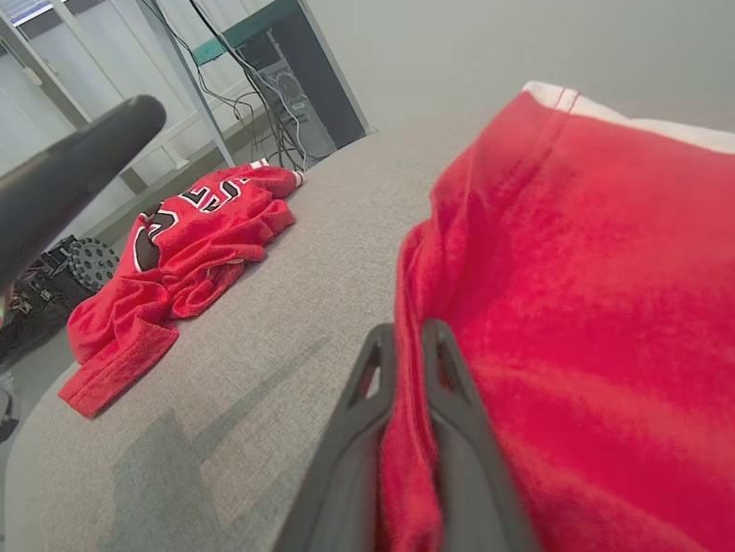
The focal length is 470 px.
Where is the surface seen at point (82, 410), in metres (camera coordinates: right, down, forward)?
(-0.189, 0.090, 0.319)

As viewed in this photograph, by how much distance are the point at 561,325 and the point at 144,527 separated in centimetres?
21.0

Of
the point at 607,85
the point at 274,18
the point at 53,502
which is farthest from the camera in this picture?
the point at 274,18

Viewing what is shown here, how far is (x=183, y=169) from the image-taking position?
8.265 feet

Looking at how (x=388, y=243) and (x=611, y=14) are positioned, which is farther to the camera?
(x=611, y=14)

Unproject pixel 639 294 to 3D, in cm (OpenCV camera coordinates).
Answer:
(6.3, 0.4, 10.3)

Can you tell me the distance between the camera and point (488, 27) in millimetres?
651

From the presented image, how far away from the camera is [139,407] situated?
297 mm

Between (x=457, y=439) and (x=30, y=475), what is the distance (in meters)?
0.36

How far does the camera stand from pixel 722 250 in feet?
0.33

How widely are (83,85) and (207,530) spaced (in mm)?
2937

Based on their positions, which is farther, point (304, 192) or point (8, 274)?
point (304, 192)

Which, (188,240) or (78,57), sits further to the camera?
(78,57)

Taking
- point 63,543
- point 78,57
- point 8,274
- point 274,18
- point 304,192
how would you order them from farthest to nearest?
point 78,57
point 274,18
point 304,192
point 63,543
point 8,274

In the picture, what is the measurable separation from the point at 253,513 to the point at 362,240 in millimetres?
184

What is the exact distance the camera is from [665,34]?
1.621 ft

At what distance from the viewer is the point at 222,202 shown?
16.05 inches

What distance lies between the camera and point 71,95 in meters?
2.51

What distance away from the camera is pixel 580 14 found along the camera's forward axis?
550 millimetres

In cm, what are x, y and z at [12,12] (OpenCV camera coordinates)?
(-166.1, -123.4, 229.6)

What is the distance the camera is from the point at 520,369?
0.11 m

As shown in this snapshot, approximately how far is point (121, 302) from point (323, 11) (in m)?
0.71

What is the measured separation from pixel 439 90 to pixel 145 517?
0.75 metres
